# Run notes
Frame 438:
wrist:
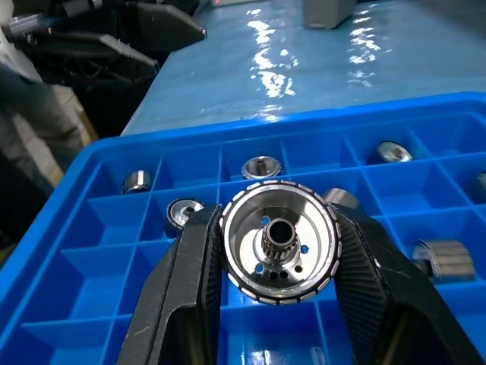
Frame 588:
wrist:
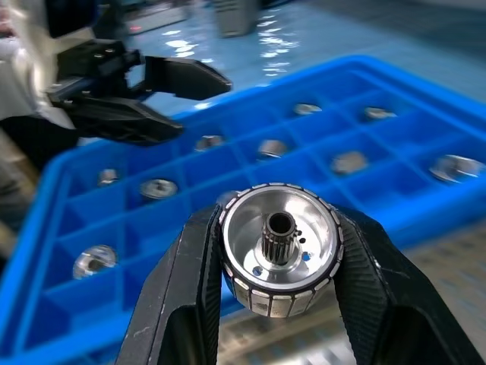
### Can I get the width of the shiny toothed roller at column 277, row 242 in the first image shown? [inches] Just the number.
1.3

